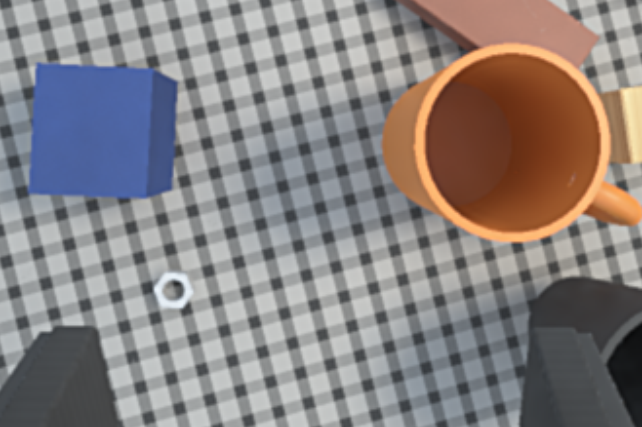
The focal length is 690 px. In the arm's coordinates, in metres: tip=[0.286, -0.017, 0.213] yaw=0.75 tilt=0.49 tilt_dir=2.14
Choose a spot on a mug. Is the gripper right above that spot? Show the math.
Mug: at (506, 147)
Spot straight below the gripper: (312, 221)
Offset right in the picture ~ 0.096 m
Offset up in the picture ~ 0.035 m
Picture right, in the arm's axes = (cos(yaw), sin(yaw)) = (cos(0.75), sin(0.75)) = (0.732, 0.682)
Picture up, in the arm's axes = (-sin(yaw), cos(yaw)) = (-0.682, 0.732)
Move = offset right * picture right + offset up * picture up = 0.096 * (0.732, 0.682) + 0.035 * (-0.682, 0.732) = (0.046, 0.091) m
New position = tip + move = (0.286, -0.017) + (0.046, 0.091) = (0.332, 0.074) m
Length of the move = sqrt(0.046**2 + 0.091**2) = 0.102 m
Lined up (within 0.02 m)? 0.102 >= 0.02, so no
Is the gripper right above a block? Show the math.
Block: at (102, 131)
Spot straight below the gripper: (312, 221)
Offset right in the picture ~ -0.084 m
Offset up in the picture ~ 0.043 m
Picture right, in the arm's axes = (cos(yaw), sin(yaw)) = (cos(0.75), sin(0.75)) = (0.732, 0.682)
Picture up, in the arm's axes = (-sin(yaw), cos(yaw)) = (-0.682, 0.732)
Move = offset right * picture right + offset up * picture up = -0.084 * (0.732, 0.682) + 0.043 * (-0.682, 0.732) = (-0.091, -0.026) m
New position = tip + move = (0.286, -0.017) + (-0.091, -0.026) = (0.195, -0.043) m
Length of the move = sqrt((-0.091)**2 + (-0.026)**2) = 0.095 m
Lined up (within 0.02 m)? 0.095 >= 0.02, so no
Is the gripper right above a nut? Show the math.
Nut: at (166, 297)
Spot straight below the gripper: (312, 221)
Offset right in the picture ~ -0.068 m
Offset up in the picture ~ -0.035 m
Picture right, in the arm's axes = (cos(yaw), sin(yaw)) = (cos(0.75), sin(0.75)) = (0.732, 0.682)
Picture up, in the arm's axes = (-sin(yaw), cos(yaw)) = (-0.682, 0.732)
Move = offset right * picture right + offset up * picture up = -0.068 * (0.732, 0.682) + (-0.035) * (-0.682, 0.732) = (-0.026, -0.072) m
New position = tip + move = (0.286, -0.017) + (-0.026, -0.072) = (0.260, -0.089) m
Length of the move = sqrt((-0.026)**2 + (-0.072)**2) = 0.077 m
Lined up (within 0.02 m)? 0.077 >= 0.02, so no
